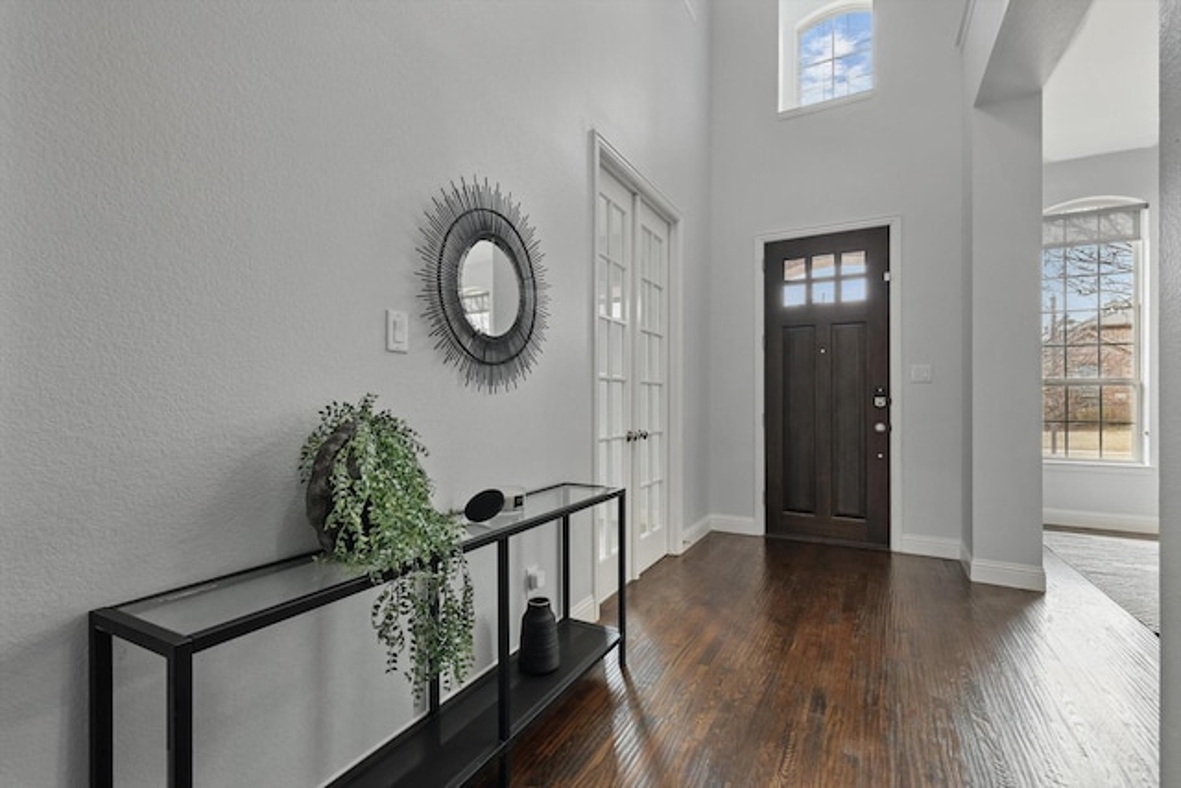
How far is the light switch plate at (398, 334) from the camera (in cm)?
156.4
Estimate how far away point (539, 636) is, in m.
1.870
